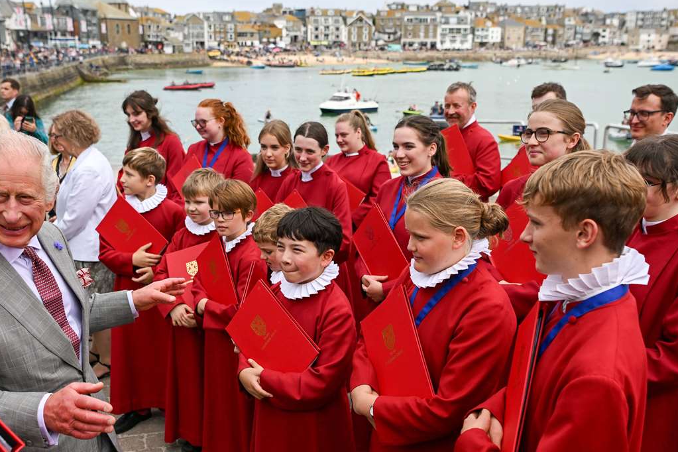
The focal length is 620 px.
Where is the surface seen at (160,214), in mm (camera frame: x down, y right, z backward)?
(-94, -1469, -5047)

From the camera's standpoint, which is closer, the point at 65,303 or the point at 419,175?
the point at 65,303

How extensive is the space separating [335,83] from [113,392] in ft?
258

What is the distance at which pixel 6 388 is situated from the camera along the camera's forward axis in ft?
7.58

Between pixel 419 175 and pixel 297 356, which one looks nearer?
pixel 297 356

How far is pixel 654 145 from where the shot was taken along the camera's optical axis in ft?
9.73

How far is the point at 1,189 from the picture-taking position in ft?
7.54

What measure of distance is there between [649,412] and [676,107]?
9.76ft

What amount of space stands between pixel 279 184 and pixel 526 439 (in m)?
4.14

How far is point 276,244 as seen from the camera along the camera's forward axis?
345 cm

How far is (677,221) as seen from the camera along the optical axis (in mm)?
2933

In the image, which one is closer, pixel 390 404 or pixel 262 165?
pixel 390 404

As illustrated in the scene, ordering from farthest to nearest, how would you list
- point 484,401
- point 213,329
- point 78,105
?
point 78,105 → point 213,329 → point 484,401

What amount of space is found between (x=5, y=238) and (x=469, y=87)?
5627 mm

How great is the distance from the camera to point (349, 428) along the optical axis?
3225 mm

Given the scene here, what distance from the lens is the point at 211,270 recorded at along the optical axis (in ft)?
13.3

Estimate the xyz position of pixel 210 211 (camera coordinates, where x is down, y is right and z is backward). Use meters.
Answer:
(-0.10, -0.90, -4.28)

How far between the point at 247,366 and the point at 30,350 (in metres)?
1.23

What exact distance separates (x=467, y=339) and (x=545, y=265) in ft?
1.86

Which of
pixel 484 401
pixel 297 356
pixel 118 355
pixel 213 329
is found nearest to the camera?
pixel 484 401

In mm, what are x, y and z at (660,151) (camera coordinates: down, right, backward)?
(-331, 1448, -2946)

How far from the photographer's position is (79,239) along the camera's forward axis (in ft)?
17.1

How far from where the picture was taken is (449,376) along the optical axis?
2512 mm
